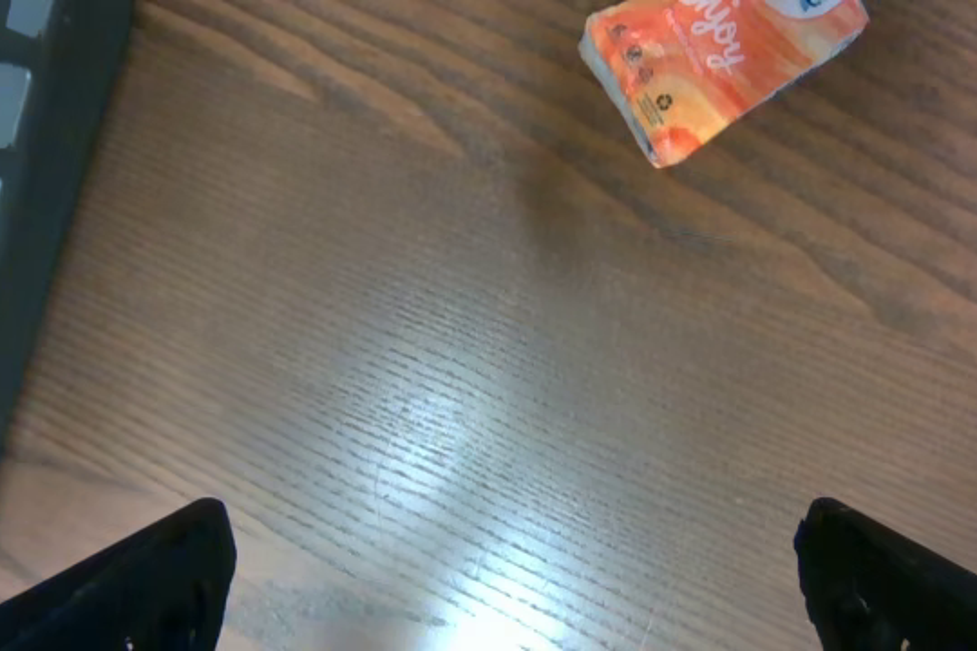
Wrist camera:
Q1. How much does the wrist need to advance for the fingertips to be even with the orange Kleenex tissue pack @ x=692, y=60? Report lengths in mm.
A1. 125

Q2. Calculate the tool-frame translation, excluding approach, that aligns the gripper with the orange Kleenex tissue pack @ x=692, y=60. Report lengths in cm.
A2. right by 5.6, then up by 6.7

